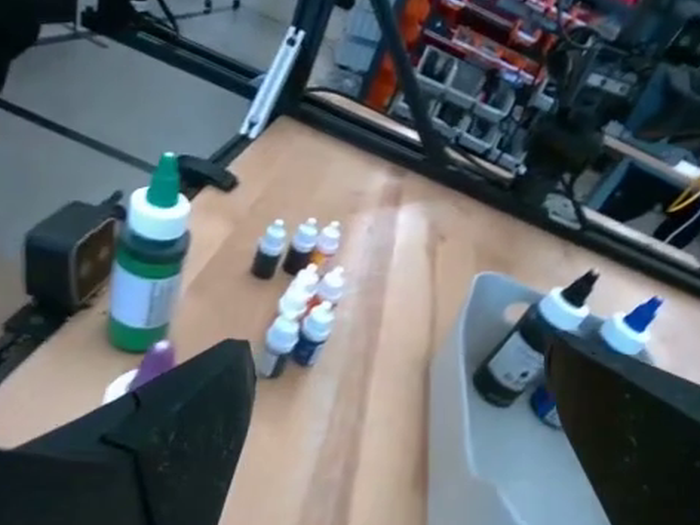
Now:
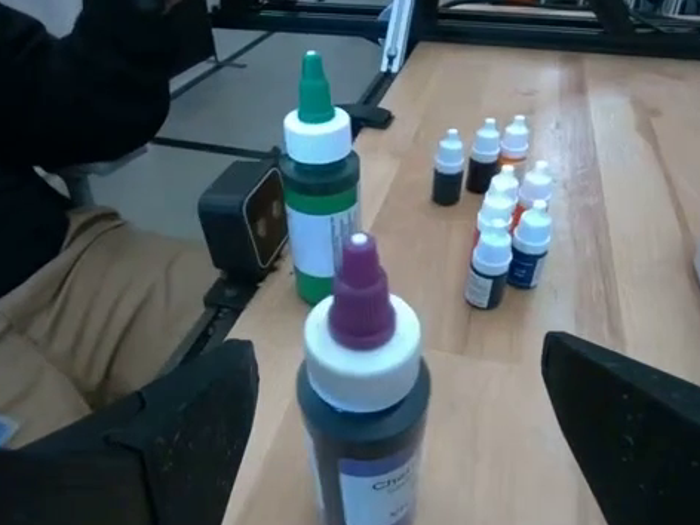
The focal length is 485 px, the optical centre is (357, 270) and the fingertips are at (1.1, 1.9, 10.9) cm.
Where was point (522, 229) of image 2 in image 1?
[310, 320]
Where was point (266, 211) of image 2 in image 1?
[93, 254]
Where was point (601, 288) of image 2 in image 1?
[361, 375]
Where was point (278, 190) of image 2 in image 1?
[110, 239]
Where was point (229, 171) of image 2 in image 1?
[66, 212]
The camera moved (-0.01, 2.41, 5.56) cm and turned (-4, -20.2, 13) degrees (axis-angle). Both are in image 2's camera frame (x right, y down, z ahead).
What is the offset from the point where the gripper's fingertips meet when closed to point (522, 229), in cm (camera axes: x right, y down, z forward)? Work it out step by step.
In image 1: (310, 320)
Lens distortion: small
Corrected for the turn = (310, 320) rotated by (4, 20.2, -13) degrees = (491, 277)
Parallax in y = 277 - 229 = 48 px
Pixels from centre = 277 - 270 = 7 px
Depth = (focal length × move down - pixels from centre × move ahead) / parallax = (485 × 2.41 - 7 × 5.56) / 48 = (1168.85 - 38.92) / 48 = 1129.93 / 48 = 23.5 cm
Right of the camera = (x - centre x) × depth / focal length = (522 - 357) × 23.5 / 485 = 8.0 cm
Down from the camera = (y - centre y) × depth / focal length = (229 - 270) × 23.5 / 485 = -2.0 cm
Offset = (right, down, depth) - fingertips = (8.0, -2.0, 23.5) - (1.1, 1.9, 10.9) = (6.9, -3.9, 12.6) cm
Between the fingers? no
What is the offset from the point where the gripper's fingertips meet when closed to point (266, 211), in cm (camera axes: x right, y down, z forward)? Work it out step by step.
In image 1: (93, 254)
Lens distortion: small
Corrected for the turn = (93, 254) rotated by (4, 20.2, -13) degrees = (283, 259)
Parallax in y = 259 - 211 = 48 px
Pixels from centre = 259 - 270 = -11 px
Depth = (focal length × move down - pixels from centre × move ahead) / parallax = (485 × 2.41 - (-11) × 5.56) / 48 = (1168.85 - (-61.16)) / 48 = 1230.01 / 48 = 25.6 cm
Right of the camera = (x - centre x) × depth / focal length = (266 - 357) × 25.6 / 485 = -4.8 cm
Down from the camera = (y - centre y) × depth / focal length = (211 - 270) × 25.6 / 485 = -3.1 cm
Offset = (right, down, depth) - fingertips = (-4.8, -3.1, 25.6) - (1.1, 1.9, 10.9) = (-5.9, -5.0, 14.7) cm
Between the fingers? no
